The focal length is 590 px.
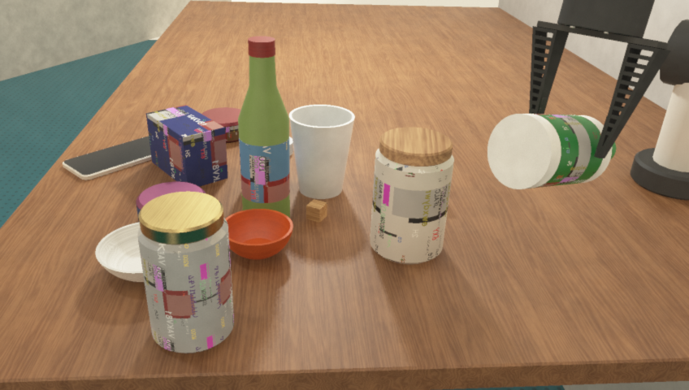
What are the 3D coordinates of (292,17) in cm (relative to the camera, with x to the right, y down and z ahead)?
(-16.7, -56.7, 190.1)

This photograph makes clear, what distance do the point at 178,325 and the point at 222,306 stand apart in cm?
4.1

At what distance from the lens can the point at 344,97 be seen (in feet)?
3.97

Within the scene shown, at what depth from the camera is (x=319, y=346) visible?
56.1cm

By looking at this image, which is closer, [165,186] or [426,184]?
[426,184]

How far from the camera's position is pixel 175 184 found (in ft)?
2.52

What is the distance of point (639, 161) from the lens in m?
0.89

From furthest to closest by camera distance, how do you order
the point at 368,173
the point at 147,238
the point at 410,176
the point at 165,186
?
the point at 368,173, the point at 165,186, the point at 410,176, the point at 147,238

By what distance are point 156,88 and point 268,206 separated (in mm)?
618

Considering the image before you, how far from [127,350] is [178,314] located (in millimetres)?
73

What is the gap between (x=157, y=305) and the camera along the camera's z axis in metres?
0.52

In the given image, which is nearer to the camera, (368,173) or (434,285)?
(434,285)

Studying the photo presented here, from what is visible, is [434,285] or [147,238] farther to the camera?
[434,285]

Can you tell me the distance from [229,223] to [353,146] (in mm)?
344

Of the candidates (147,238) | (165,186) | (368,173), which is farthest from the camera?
(368,173)

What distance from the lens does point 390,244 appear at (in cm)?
67.6

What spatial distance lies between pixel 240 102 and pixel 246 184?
0.48 metres

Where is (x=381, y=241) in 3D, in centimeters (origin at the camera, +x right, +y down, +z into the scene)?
(4.3, 5.4, 68.4)

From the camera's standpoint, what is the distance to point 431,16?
1994 millimetres

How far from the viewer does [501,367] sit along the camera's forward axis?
0.55 metres

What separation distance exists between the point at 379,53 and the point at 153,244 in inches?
45.25

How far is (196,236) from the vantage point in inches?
19.33

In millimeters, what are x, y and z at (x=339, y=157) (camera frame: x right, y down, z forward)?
(-7, -50, 794)
